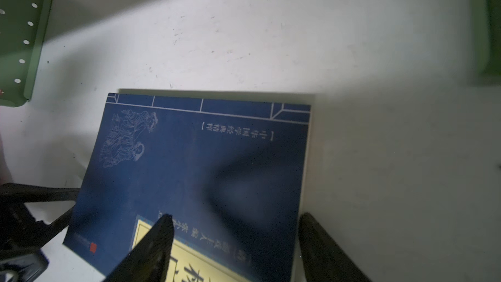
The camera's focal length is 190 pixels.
> side-to-side offset of the blue book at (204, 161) from fingertips
[cm] Reply in plain English.
That's 2.0cm left.
> find the forward offset of the blue book from the fingertips along the gripper's pointing direction
[cm] Reply in plain English.
About 3.1cm.
> Given the wrist camera frame, should the end effector be moved up or down to point directly at the blue book? Reply in plain English.
Direction: up.
